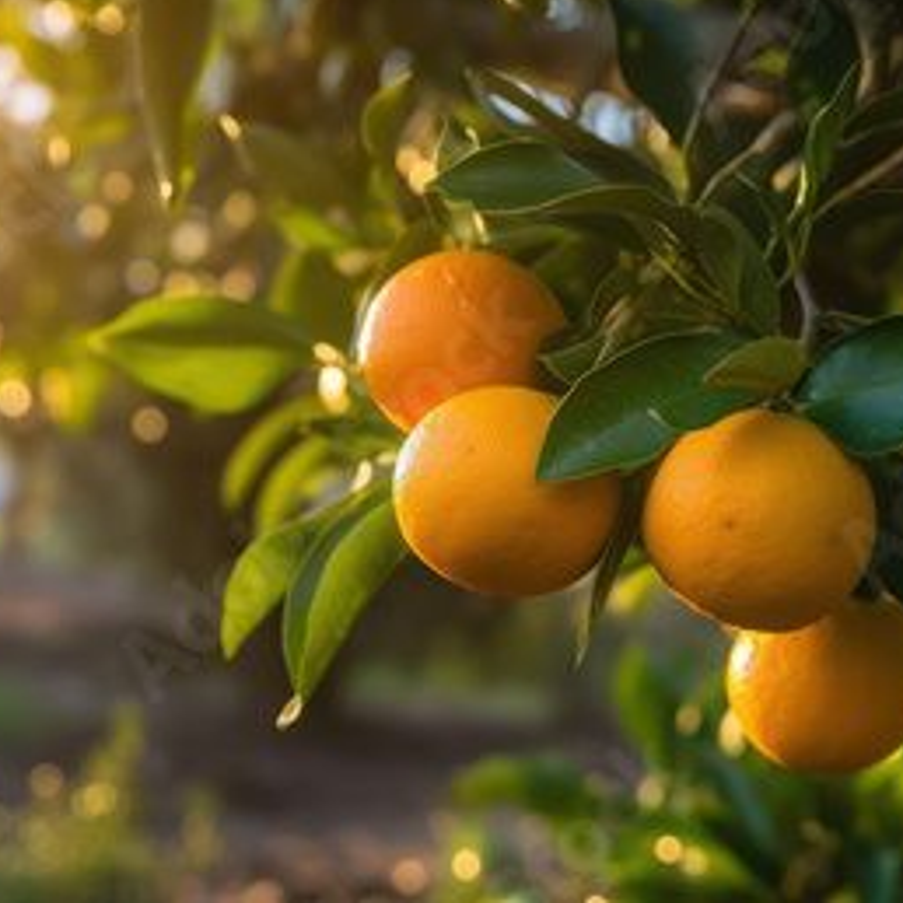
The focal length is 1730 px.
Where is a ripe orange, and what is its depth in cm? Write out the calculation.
Location: (761, 523)
Edges: (649, 495), (869, 547)
Size in the image = √((869 - 649)² + (547 - 495)²) = 226 px
Real size ≈ 7.1 cm
Distance from the camera = focal length · real size / size in the image = 1730 · 7.1 / 226 = 54.3 cm
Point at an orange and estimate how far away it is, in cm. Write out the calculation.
Location: (498, 498)
Edges: (418, 428), (586, 572)
Size in the image = √((586 - 418)² + (572 - 428)²) = 221 px
Real size ≈ 7.2 cm
Distance from the camera = focal length · real size / size in the image = 1730 · 7.2 / 221 = 56.4 cm
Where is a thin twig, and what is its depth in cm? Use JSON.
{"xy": [890, 162], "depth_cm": 64.5}
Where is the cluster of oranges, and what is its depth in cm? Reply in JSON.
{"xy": [694, 519], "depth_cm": 53.9}
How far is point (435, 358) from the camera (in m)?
0.608
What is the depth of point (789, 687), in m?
0.629
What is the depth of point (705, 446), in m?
0.544
